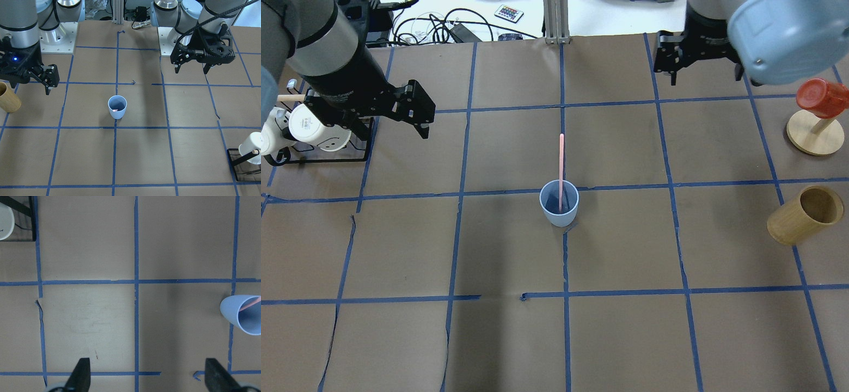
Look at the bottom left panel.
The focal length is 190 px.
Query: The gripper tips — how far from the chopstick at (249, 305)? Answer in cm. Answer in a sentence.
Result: Measured from the fingertips, the chopstick at (249, 305) is 37.4 centimetres away.
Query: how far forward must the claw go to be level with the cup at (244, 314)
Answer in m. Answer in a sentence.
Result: For the fingertips to be even with the cup at (244, 314), the arm must advance 0.300 metres.
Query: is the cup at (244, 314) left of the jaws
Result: no
